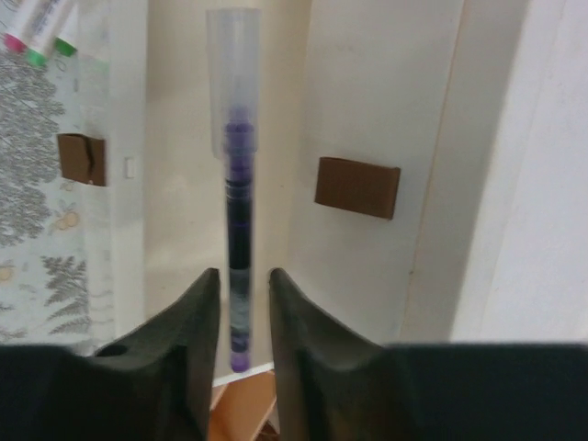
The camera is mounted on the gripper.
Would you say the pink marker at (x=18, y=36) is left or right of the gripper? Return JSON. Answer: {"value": "left"}
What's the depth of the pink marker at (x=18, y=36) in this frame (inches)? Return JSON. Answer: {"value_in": 9.6}
